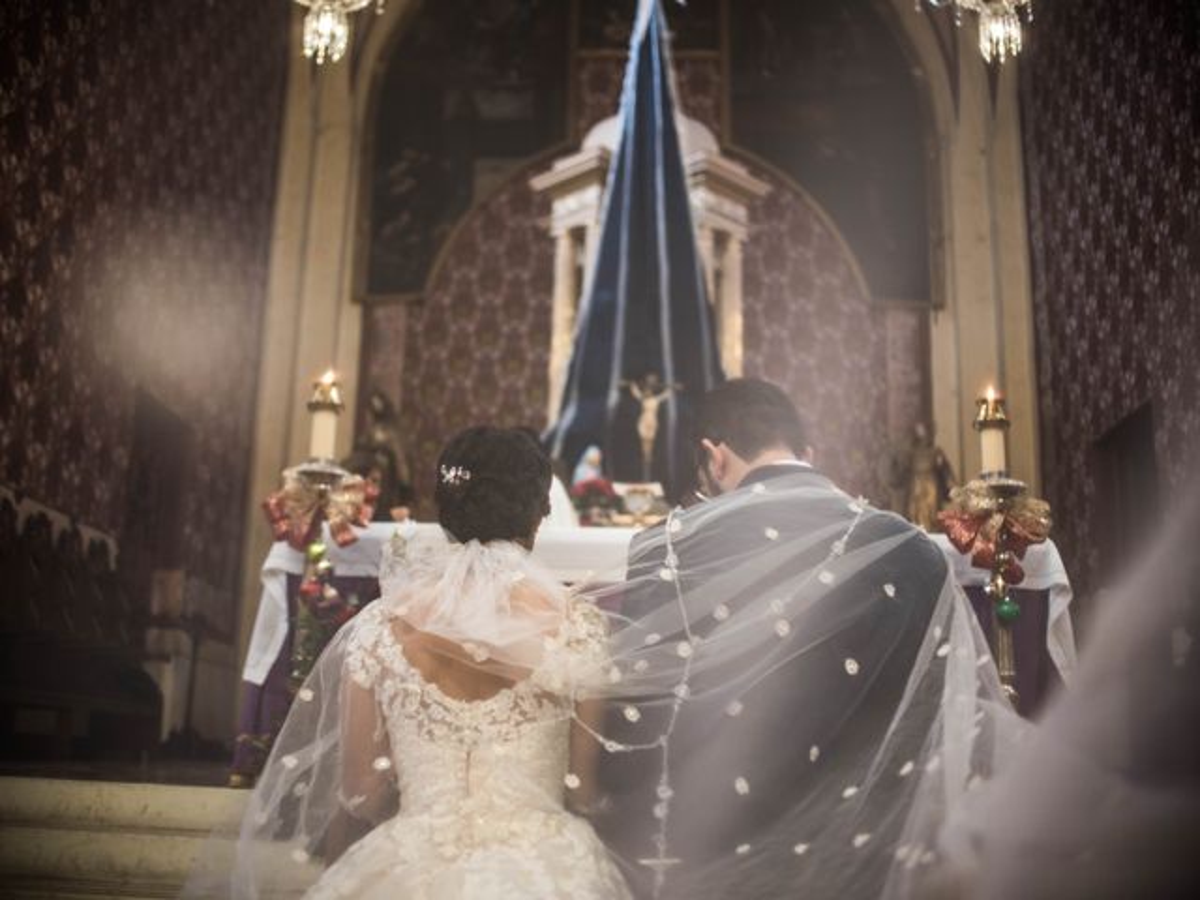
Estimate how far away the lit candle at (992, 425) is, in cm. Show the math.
Opposite edges: (991, 384), (991, 477)
Actual size ≈ 29.3 cm
Size in the image = 477 - 384 = 93 px
Focal length ≈ 1200 px
Depth = focal length × actual size / size in the image = 1200 × 29.3 / 93 = 378.1 cm
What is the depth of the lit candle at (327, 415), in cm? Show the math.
Opposite edges: (326, 369), (326, 462)
Actual size ≈ 30.3 cm
Size in the image = 462 - 369 = 93 px
Depth = focal length × actual size / size in the image = 1200 × 30.3 / 93 = 391.0 cm
